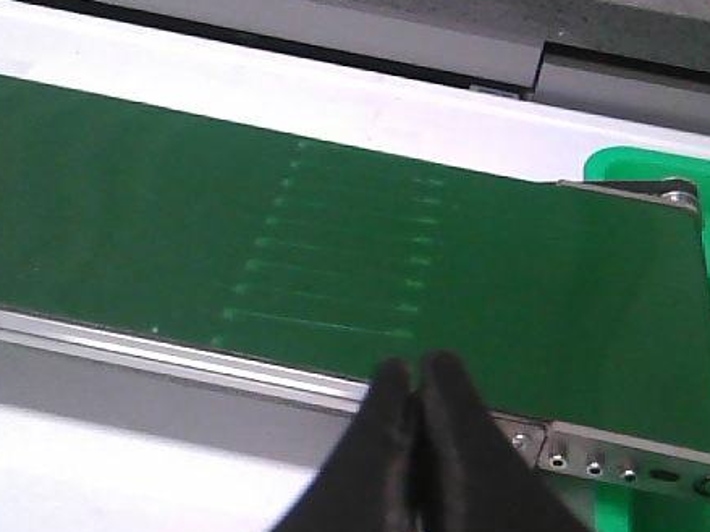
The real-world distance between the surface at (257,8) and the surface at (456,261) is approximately 0.305 metres.
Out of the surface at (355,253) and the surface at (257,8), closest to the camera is the surface at (355,253).
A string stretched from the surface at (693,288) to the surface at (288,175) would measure 0.203 metres.
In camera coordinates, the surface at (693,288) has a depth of 0.366 metres.
